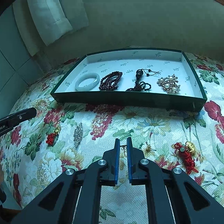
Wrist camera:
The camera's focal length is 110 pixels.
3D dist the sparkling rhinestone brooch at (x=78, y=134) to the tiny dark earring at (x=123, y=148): 81 mm
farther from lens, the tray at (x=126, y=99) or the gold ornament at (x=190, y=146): the tray
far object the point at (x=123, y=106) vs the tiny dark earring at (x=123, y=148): the point at (x=123, y=106)
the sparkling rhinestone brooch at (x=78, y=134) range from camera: 172 mm
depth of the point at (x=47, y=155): 168 mm
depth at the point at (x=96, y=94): 187 mm
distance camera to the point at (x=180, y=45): 363 mm
